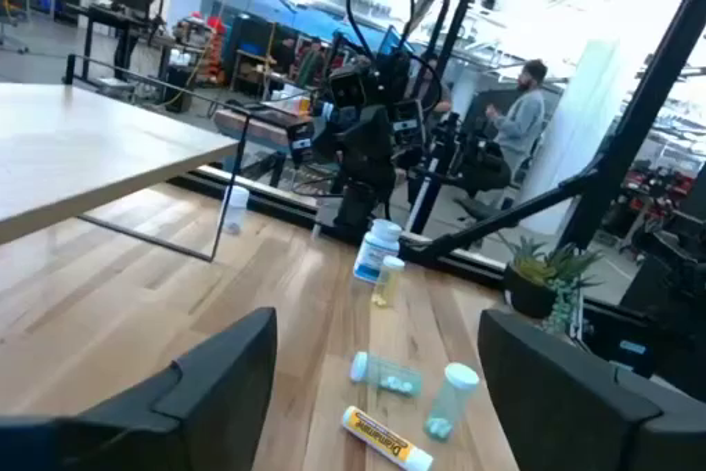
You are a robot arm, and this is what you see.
Along the approach vector, what's the offset from the TCP to the white cap located at (461,376)? A rough figure will do.
Answer:
0.20 meters
The white cap located at (461,376): lateral and vertical shift needed to align the TCP? A rough figure will do.
Answer:
0.08 meters right, then 0.16 meters down
